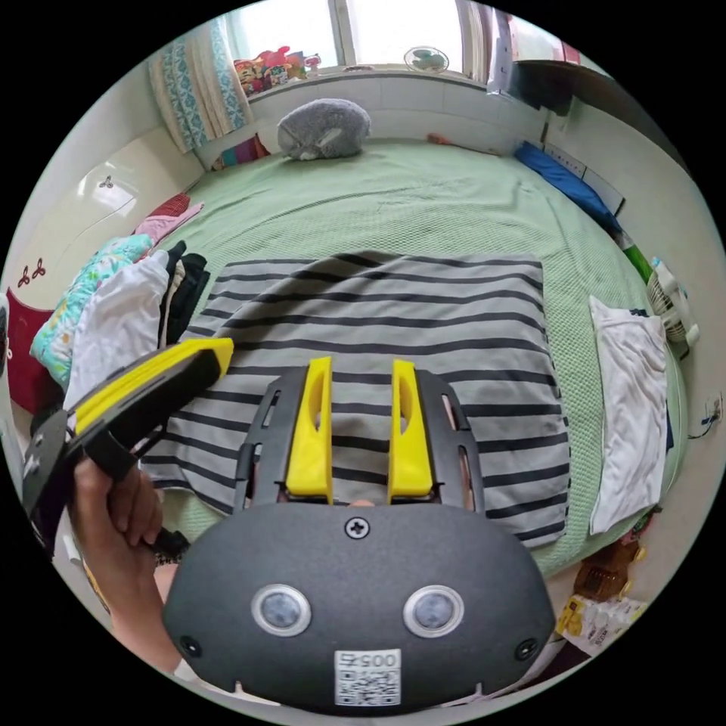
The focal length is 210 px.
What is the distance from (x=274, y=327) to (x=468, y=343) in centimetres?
21.7

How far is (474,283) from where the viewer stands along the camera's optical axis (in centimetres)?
22.4

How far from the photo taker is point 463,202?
33.8cm

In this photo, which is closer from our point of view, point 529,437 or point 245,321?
point 529,437

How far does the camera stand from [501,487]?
15.0cm

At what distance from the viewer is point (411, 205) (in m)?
0.339

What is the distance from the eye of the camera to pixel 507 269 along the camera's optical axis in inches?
8.37

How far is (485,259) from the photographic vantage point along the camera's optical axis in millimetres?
236

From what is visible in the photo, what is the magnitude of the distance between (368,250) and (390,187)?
1.042 ft

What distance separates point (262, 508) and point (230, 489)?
8.42 inches

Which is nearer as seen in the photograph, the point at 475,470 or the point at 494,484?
the point at 475,470

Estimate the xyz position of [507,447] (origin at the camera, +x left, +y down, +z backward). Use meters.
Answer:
(-0.130, 0.073, -0.160)

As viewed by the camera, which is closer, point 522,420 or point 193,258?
point 522,420

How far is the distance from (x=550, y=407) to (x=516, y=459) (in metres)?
0.065

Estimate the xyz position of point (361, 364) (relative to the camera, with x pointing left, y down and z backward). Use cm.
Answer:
(0.3, -0.3, -21.7)

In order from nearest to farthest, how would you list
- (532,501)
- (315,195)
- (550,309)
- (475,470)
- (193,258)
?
(475,470), (532,501), (550,309), (193,258), (315,195)

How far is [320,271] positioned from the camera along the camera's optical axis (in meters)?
0.240

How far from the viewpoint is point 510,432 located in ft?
0.531

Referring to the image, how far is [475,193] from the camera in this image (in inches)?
14.67

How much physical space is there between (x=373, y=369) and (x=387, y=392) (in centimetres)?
2.8

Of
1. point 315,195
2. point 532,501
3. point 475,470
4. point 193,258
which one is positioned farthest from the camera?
point 315,195

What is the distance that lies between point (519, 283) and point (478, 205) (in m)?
0.289

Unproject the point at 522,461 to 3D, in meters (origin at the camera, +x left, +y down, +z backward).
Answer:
(-0.146, 0.087, -0.153)
